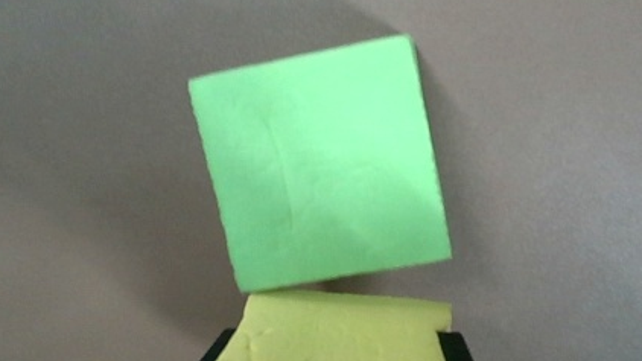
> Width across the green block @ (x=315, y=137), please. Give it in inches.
2.3 in
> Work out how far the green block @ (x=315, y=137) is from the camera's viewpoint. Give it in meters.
0.153 m
